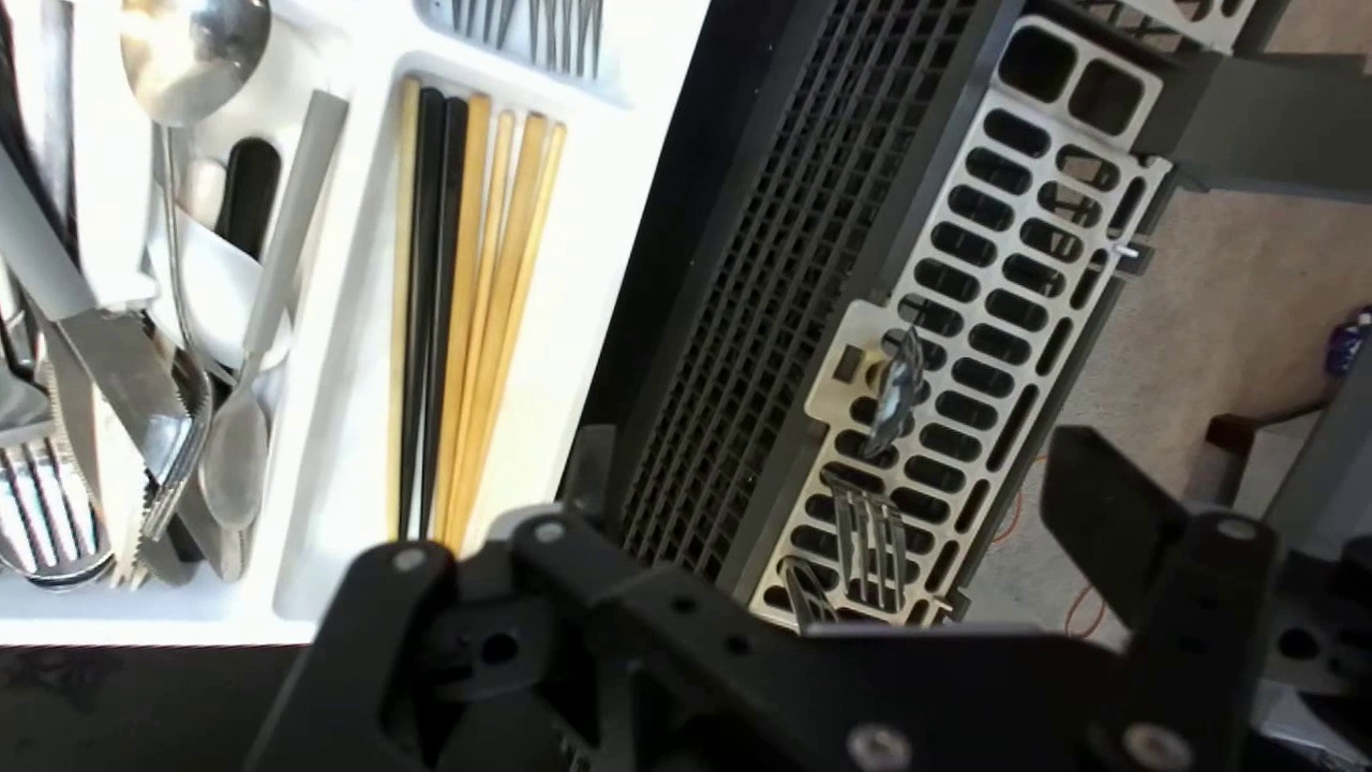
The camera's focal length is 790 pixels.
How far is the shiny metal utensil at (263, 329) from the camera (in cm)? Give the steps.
Actual size: about 15.2 cm
Edges: (220, 525), (316, 91)
Apparent size = sqrt((316 - 220)^2 + (525 - 91)^2) = 444 px
Depth = focal length * actual size / apparent size = 790 * 15.2 / 444 = 27.0 cm
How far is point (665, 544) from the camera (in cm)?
32.1
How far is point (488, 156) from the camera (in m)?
0.30
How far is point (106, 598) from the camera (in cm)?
27.3
